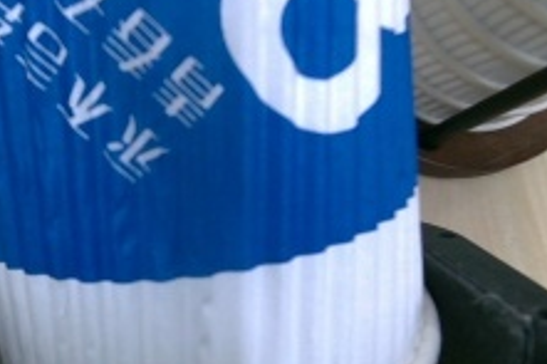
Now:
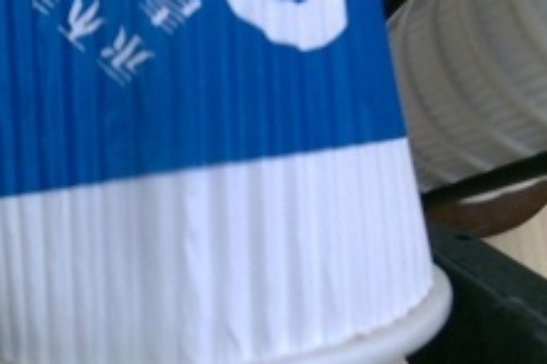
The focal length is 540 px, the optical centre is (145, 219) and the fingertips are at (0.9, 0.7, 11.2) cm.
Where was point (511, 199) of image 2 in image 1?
[535, 121]
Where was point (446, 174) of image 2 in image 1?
[458, 102]
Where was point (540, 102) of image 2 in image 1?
out of view
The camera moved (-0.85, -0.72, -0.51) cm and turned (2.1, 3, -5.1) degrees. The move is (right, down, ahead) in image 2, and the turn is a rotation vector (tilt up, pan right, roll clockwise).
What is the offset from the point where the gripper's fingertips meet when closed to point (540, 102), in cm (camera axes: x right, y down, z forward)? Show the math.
In image 1: out of view, so can't triangulate
Depth by eye ~ 13.5 cm
Right of the camera = (x - centre x) * depth / focal length = (540 - 145) * 13.5 / 540 = 9.9 cm
Down from the camera = (y - centre y) * depth / focal length = (102 - 219) * 13.5 / 540 = -2.9 cm
Offset = (right, down, depth) - fingertips = (9.9, -2.9, 13.5) - (0.9, 0.7, 11.2) = (9.0, -3.6, 2.3) cm
Would the fingertips close on that exact spot? no
